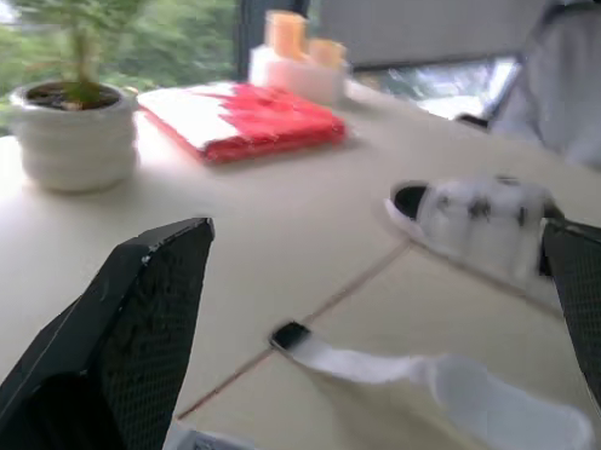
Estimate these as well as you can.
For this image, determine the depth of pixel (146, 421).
2.9 inches
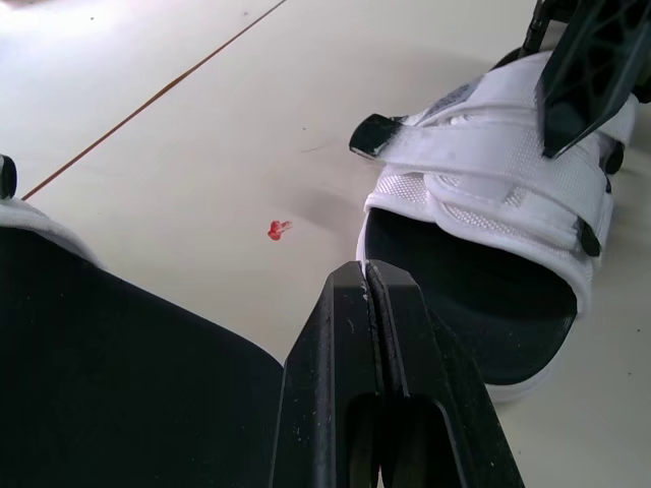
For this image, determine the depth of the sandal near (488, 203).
5.3 inches
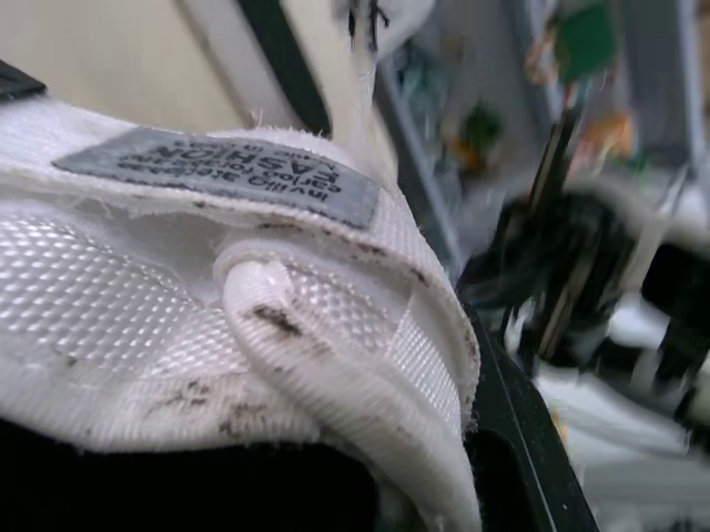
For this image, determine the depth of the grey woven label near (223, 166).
2.3 inches
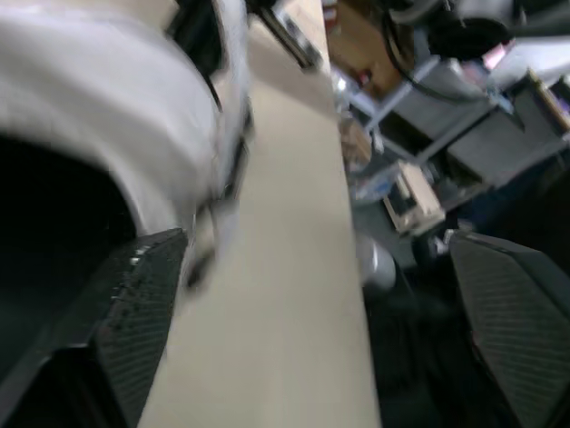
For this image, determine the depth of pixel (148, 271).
2.9 inches
